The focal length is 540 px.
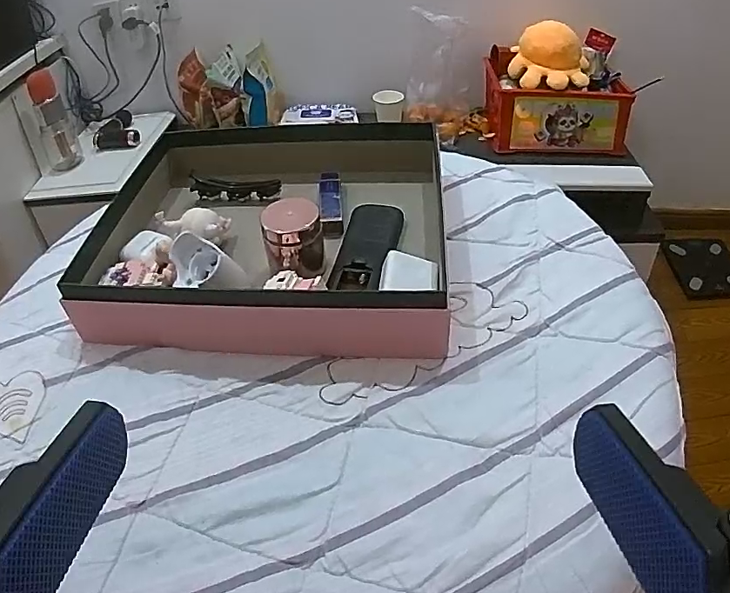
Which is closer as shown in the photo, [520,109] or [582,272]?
[582,272]

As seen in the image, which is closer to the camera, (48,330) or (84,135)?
(48,330)

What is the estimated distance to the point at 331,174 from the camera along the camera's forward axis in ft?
1.56

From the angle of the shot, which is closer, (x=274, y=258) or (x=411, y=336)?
(x=411, y=336)

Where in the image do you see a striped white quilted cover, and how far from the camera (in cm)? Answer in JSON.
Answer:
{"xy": [323, 496], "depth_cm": 27.4}

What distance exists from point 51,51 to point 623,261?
135.6cm

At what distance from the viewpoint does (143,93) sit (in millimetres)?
1239

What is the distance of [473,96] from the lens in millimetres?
1203

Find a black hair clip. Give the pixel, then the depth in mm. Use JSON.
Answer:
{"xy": [236, 188], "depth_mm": 469}

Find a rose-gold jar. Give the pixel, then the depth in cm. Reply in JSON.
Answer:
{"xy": [290, 233], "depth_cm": 36.2}

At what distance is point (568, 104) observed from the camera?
3.305 feet

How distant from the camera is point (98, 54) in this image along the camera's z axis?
3.793ft

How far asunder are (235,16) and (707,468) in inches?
57.75

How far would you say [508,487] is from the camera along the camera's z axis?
0.27 metres

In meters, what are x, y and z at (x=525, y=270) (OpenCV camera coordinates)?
(0.120, -0.018, 0.390)

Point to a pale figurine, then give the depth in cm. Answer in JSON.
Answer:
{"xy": [205, 224], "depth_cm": 39.9}

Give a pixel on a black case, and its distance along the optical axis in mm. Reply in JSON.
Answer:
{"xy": [371, 244], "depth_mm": 402}

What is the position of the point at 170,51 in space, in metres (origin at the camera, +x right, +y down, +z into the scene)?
(-0.485, -0.604, 1.172)

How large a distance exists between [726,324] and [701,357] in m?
0.16

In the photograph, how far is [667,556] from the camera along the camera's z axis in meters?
0.07

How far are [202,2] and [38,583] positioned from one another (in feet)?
4.27

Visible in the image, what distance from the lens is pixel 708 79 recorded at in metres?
1.13
